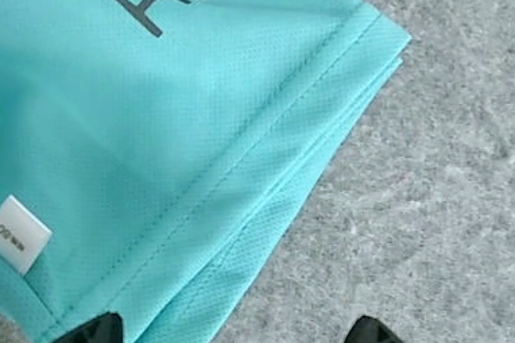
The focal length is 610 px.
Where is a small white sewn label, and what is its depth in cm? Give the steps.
Pixel: (15, 232)
Endpoints: (0, 254), (33, 216)
Span in pixels = √((33 - 0)² + (254 - 216)²) = 50 px
Real span ≈ 1.3 cm
Distance from the camera = focal length · real span / span in pixels = 610 · 1.3 / 50 = 15.9 cm
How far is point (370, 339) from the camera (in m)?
0.114
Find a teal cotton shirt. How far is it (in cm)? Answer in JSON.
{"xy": [128, 66], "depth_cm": 17.2}
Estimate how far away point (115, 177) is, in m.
0.170
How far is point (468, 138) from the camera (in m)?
0.211
